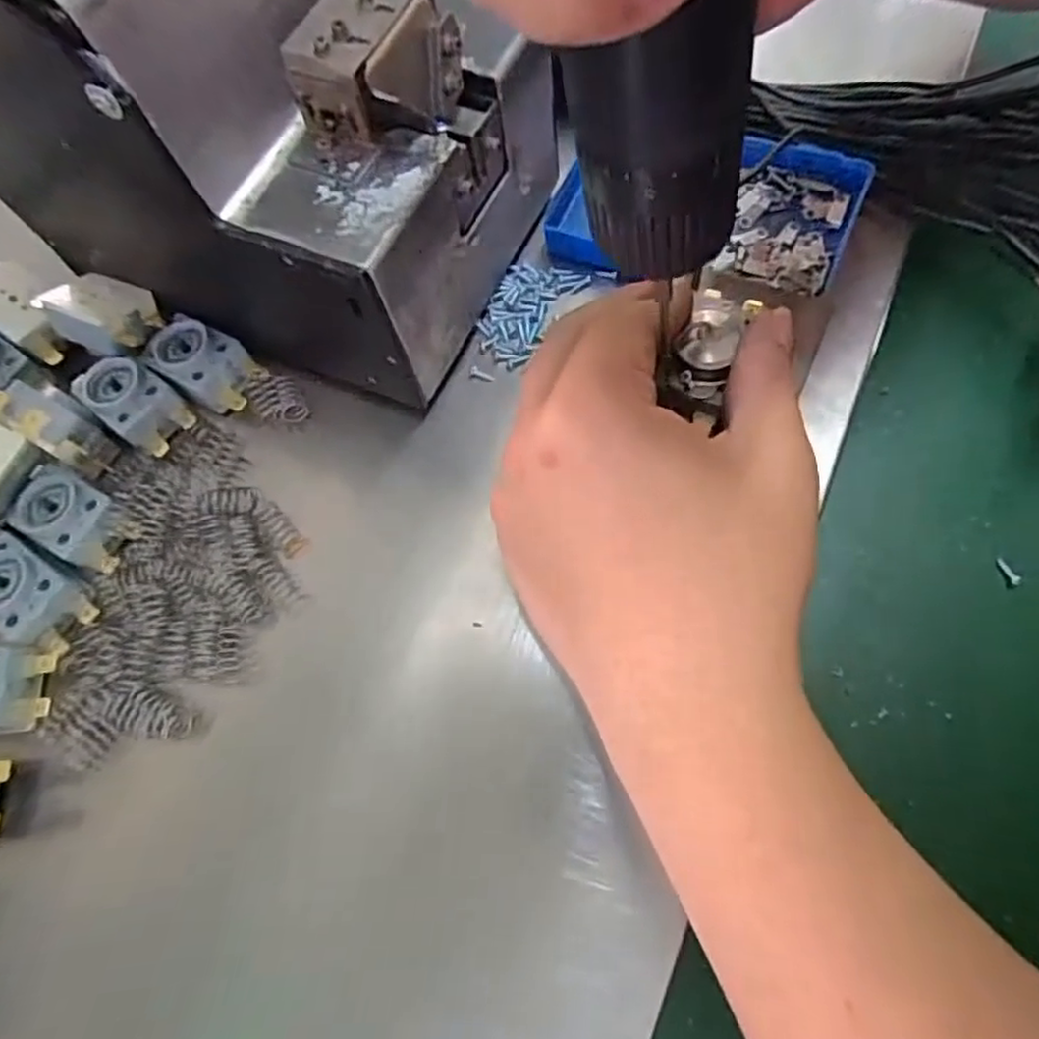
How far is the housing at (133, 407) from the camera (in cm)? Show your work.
Opposite edges: (80, 374), (165, 454)
Actual size ≈ 4.6 cm
Size in pixels = √((165 - 80)² + (454 - 374)²) = 117 px
Focal length ≈ 680 px
Distance from the camera = focal length × actual size / size in pixels = 680 × 4.6 / 117 = 26.7 cm
